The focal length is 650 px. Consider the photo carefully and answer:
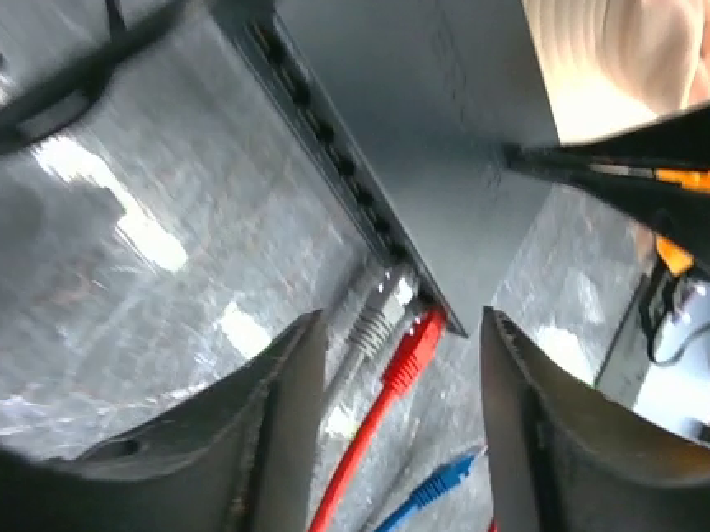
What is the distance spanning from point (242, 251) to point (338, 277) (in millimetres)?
46

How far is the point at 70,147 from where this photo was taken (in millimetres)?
148

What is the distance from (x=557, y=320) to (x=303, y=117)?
26.4 centimetres

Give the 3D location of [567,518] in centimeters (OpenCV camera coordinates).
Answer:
(2.4, 2.8, 7.1)

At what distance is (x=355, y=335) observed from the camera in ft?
0.73

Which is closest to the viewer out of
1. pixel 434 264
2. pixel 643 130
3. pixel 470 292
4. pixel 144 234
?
pixel 144 234

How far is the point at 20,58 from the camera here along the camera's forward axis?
13.5cm

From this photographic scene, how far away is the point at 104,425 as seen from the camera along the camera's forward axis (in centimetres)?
17.2

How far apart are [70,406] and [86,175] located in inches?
2.22

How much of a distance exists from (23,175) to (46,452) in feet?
0.22

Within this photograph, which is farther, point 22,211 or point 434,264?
point 434,264

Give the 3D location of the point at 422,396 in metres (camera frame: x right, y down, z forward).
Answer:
(0.031, 0.058, 0.292)

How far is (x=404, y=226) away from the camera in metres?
0.21

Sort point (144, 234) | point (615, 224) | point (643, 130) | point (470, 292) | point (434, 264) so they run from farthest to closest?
point (615, 224) → point (470, 292) → point (434, 264) → point (643, 130) → point (144, 234)

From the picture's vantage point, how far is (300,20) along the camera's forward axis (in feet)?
0.52

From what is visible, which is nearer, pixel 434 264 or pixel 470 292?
pixel 434 264

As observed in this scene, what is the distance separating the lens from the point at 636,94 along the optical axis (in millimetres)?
274

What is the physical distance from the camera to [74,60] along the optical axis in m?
0.14

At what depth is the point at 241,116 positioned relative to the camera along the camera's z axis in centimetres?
18.0

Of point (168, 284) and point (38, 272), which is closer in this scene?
point (38, 272)

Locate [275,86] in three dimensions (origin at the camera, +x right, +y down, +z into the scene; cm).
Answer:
(-2.2, -5.1, 18.3)

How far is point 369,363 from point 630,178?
0.12 m

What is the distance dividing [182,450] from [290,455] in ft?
0.12
